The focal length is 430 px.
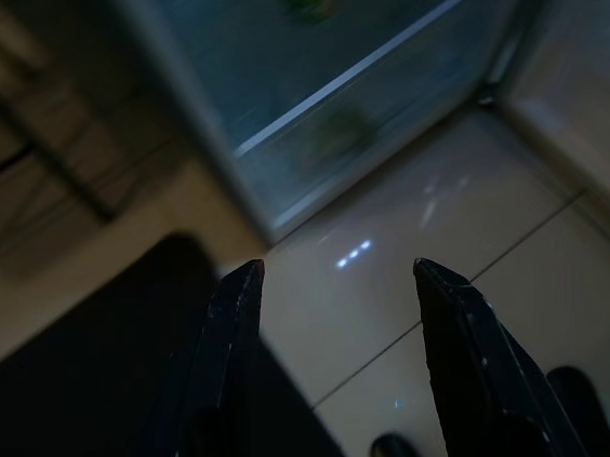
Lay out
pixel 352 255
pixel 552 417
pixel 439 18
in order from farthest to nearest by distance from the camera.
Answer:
pixel 352 255 > pixel 439 18 > pixel 552 417

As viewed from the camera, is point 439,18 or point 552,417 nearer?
point 552,417

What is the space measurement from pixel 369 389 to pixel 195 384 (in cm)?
68.3

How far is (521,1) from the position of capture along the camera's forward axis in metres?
0.634

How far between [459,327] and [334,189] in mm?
693

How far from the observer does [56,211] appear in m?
0.935

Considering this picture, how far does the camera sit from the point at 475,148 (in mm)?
825

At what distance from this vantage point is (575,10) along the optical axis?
21.25 inches

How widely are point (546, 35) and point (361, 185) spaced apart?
14.52 inches

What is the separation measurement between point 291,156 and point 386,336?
0.341m

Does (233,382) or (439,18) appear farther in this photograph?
(439,18)

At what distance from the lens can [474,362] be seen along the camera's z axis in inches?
2.92

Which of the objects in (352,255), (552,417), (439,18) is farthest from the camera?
(352,255)

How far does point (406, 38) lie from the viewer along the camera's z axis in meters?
0.538

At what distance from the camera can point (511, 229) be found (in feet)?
2.503

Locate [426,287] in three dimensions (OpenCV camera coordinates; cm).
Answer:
(2.8, 1.4, 10.0)

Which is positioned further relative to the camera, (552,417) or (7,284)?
(7,284)

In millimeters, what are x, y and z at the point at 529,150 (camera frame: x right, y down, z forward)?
(422, -146, 811)

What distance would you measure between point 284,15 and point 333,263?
0.404 m

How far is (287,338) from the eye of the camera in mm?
739

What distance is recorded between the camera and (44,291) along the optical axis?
0.878 metres

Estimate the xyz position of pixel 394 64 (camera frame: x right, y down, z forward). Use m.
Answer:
(0.119, -0.219, 0.577)

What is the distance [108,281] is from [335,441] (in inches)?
20.45
